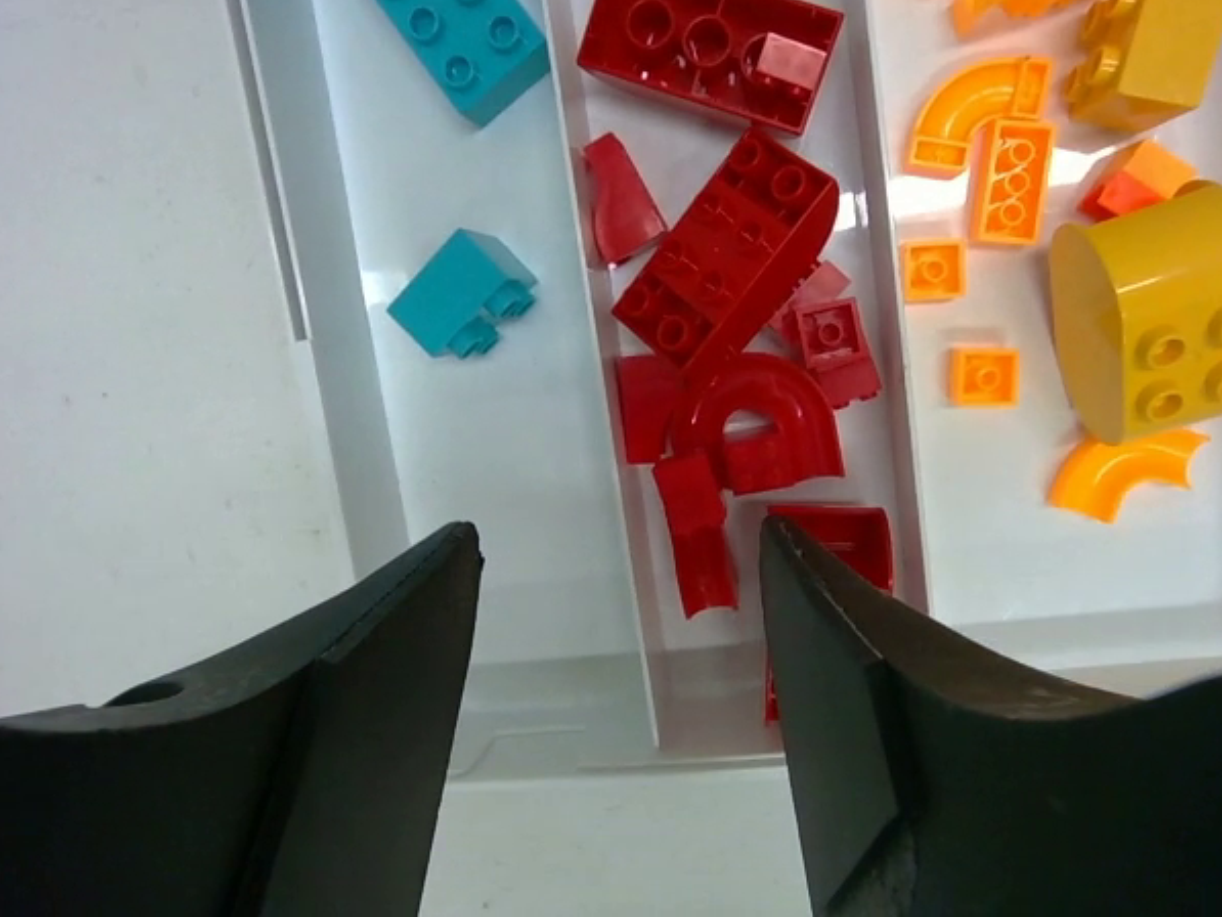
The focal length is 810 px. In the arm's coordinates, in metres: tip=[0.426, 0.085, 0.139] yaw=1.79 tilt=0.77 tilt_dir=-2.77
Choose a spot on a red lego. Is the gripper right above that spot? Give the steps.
Red lego: at (680, 31)
Going straight down, the gripper lands at: (671, 469)
Gap right in the picture ≈ 0.005 m
Gap up in the picture ≈ 0.117 m
Picture right, in the arm's axes = (cos(yaw), sin(yaw)) = (cos(1.79), sin(1.79)) = (-0.217, 0.976)
Picture up, in the arm's axes = (-sin(yaw), cos(yaw)) = (-0.976, -0.217)
Move = gap right × picture right + gap up × picture up = 0.005 × (-0.217, 0.976) + 0.117 × (-0.976, -0.217) = (-0.115, -0.021) m
Goal = tip + move = (0.426, 0.085) + (-0.115, -0.021) = (0.311, 0.064) m
Length of the move = √((-0.115)² + (-0.021)²) = 0.117 m
Lined up (within 0.02 m)? 0.117 ≥ 0.02, so no
